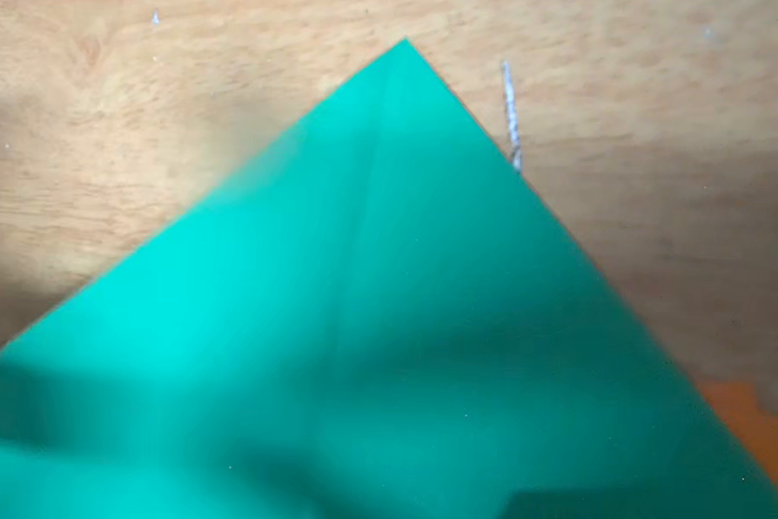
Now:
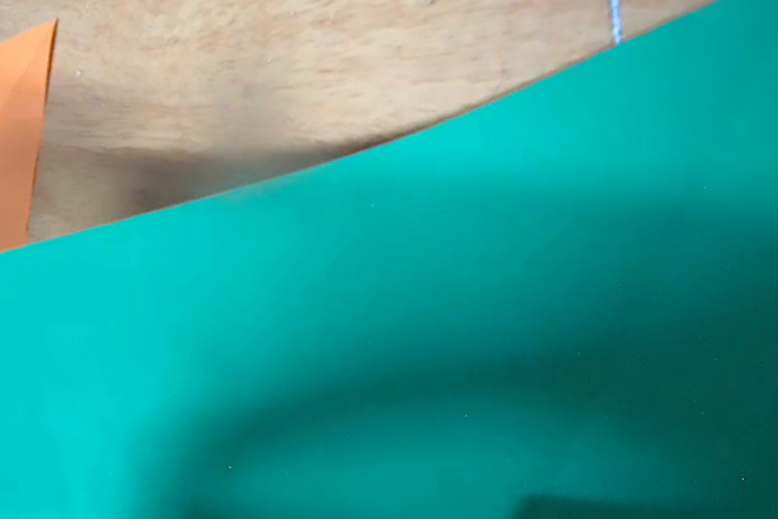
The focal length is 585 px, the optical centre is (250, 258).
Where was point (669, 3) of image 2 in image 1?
[559, 101]
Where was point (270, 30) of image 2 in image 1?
[191, 110]
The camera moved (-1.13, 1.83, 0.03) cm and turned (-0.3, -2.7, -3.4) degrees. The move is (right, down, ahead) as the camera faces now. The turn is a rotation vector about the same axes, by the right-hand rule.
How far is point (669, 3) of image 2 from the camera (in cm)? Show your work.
Same point in image 1: (559, 101)
Lens distortion: small, but non-square pixels can throw off triangulation
Estimated depth ≈ 10.4 cm
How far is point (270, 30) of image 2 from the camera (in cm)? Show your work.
Same point in image 1: (191, 110)
Lens distortion: small, but non-square pixels can throw off triangulation
Estimated depth ≈ 15.6 cm
